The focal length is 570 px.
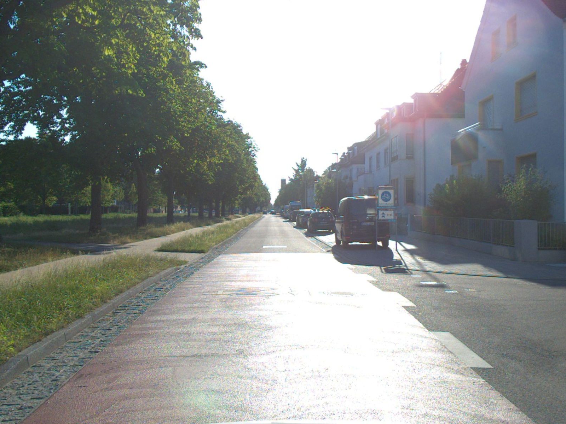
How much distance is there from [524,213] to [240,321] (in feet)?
38.8

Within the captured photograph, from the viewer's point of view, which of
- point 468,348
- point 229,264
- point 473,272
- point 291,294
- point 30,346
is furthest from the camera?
point 229,264

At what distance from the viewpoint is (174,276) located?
12.6 metres

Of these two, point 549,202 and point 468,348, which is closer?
point 468,348

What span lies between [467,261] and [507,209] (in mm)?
3506

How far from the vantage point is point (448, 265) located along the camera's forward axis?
15.5 metres

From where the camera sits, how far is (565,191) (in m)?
19.5

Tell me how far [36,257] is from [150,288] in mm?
6562

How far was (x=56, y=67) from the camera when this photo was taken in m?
19.3

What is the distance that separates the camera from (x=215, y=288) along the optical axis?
34.1ft

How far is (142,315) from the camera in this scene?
315 inches

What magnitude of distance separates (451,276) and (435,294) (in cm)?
309

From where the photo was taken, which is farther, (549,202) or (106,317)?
(549,202)

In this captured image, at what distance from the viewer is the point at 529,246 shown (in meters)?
15.9

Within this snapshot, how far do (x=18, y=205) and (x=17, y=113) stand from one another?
57.7 m

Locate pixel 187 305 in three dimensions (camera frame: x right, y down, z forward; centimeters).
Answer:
(-145, 135, 866)

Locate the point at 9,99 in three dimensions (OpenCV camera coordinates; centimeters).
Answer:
(-1139, -445, 2379)

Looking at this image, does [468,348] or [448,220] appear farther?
[448,220]

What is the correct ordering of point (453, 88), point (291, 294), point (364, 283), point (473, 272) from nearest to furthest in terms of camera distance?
point (291, 294) → point (364, 283) → point (473, 272) → point (453, 88)

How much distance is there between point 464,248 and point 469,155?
22.8 ft

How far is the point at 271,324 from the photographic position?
23.8ft

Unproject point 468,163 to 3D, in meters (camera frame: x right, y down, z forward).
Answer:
(8.62, -2.16, 26.49)

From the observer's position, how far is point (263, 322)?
7404 mm
